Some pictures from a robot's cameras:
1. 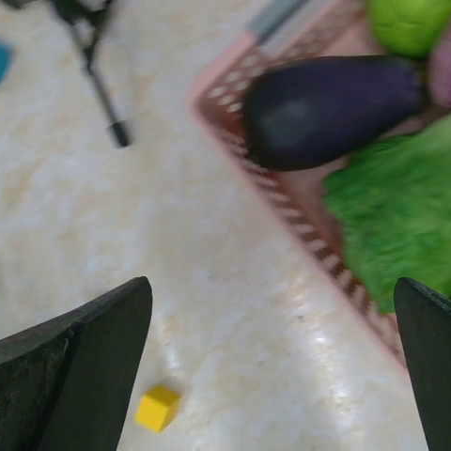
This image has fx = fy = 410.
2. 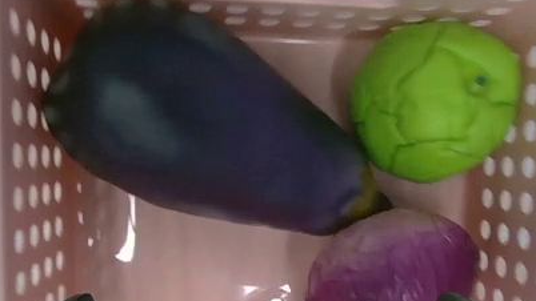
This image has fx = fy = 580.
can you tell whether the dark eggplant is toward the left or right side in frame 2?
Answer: left
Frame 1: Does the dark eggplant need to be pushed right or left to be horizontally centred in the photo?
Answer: left
